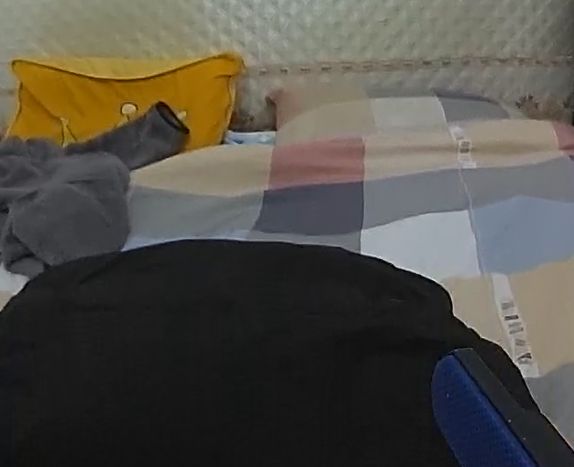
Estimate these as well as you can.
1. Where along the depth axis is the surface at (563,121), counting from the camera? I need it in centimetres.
It's about 139.9 cm away.
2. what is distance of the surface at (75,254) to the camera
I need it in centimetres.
It's 77.3 cm away.
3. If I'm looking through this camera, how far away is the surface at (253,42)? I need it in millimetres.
Its depth is about 1353 mm.
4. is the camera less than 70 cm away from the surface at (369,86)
No.
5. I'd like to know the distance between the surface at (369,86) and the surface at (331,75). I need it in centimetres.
Just about 10.6 cm.
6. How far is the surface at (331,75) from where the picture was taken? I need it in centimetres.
Depth: 137.6 cm.
